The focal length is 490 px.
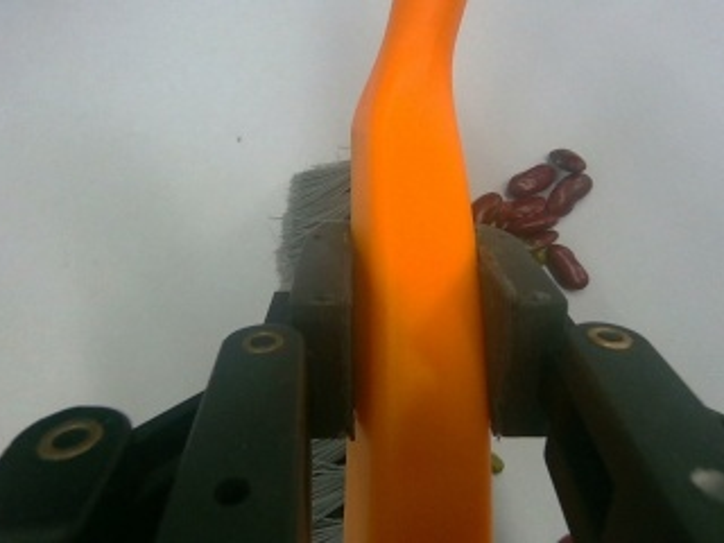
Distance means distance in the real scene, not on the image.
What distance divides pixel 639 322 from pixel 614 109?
0.242 ft

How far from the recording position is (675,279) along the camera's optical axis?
14.4 cm

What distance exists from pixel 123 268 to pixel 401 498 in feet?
0.40

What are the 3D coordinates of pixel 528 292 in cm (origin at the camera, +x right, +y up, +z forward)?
(2.6, -0.3, 7.7)

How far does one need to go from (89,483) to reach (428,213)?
0.07m

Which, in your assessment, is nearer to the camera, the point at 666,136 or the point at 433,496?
the point at 433,496

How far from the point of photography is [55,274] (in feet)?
0.53

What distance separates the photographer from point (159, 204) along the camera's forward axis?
16.6 centimetres

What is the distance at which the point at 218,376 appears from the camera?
0.07m

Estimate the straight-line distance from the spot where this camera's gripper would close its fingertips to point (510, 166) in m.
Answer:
0.07

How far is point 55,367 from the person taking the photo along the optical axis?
150mm

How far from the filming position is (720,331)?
0.14 m

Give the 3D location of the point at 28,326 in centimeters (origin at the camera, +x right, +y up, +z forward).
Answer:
(-10.5, -1.7, 15.5)

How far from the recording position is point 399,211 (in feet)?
0.30

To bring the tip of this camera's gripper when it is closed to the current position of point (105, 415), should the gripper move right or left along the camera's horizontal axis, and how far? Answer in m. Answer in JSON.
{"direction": "left", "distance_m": 0.045}

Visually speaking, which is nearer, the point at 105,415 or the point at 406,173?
the point at 105,415

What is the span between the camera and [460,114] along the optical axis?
0.551 ft

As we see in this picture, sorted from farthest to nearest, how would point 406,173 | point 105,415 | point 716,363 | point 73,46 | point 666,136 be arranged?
point 73,46
point 666,136
point 716,363
point 406,173
point 105,415

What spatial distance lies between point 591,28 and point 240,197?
0.14 meters

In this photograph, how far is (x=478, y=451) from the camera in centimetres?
8.3

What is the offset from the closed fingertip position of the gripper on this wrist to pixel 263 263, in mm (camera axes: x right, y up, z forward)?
(-42, 11, 44)

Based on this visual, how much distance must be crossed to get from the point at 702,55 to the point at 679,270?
0.271 feet

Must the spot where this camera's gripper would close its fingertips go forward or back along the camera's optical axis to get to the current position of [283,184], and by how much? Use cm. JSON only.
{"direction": "forward", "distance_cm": 5.2}

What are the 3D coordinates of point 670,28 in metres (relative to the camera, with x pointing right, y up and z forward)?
(0.111, 0.087, 0.173)

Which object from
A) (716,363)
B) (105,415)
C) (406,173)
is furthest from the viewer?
(716,363)

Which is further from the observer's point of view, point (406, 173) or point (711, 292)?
point (711, 292)

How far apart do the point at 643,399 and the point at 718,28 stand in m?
0.18
